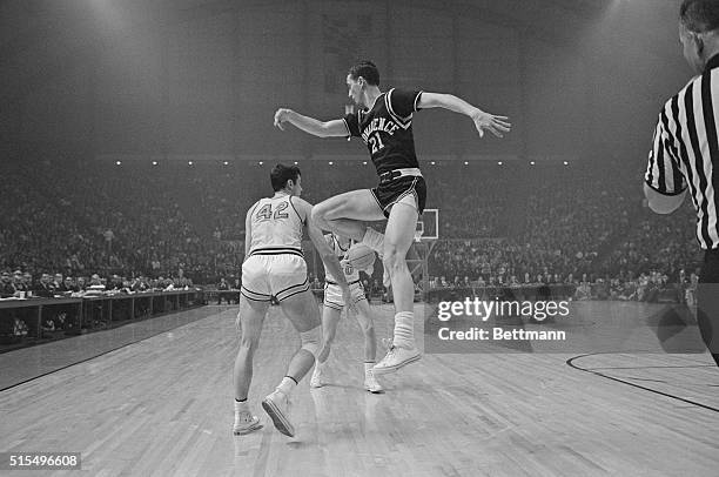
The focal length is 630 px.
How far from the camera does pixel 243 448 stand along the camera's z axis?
338cm

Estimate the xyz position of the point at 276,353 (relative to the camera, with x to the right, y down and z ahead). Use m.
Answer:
(-1.14, 1.58, 8.70)

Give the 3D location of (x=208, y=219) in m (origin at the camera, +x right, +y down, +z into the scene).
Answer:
(-7.06, -0.91, 29.47)

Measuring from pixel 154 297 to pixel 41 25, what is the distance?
1199cm

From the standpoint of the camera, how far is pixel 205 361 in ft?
25.1

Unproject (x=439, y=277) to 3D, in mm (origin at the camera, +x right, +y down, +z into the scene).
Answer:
(3267, 1598, 25562)

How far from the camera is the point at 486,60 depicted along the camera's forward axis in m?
28.7

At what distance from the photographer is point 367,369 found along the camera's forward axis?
5.60m

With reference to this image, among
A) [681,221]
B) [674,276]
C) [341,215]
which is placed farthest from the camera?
[681,221]

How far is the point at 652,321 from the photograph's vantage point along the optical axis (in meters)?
13.1

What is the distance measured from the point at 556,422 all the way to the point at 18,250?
22.7m

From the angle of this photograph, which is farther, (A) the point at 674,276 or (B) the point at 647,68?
(B) the point at 647,68

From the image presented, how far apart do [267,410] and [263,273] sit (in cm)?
80

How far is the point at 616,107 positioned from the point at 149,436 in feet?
95.4

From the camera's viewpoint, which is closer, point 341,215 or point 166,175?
point 341,215

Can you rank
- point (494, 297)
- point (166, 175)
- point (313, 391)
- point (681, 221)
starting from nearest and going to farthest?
point (313, 391), point (494, 297), point (681, 221), point (166, 175)

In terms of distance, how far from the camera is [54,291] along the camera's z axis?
11.7 m

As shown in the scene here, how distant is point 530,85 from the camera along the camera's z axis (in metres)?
28.7

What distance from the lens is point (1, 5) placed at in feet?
71.1

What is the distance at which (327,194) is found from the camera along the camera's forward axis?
29219mm

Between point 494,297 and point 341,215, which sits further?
point 494,297

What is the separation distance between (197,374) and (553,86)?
26001 millimetres

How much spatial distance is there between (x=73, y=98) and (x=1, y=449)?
26.9 metres
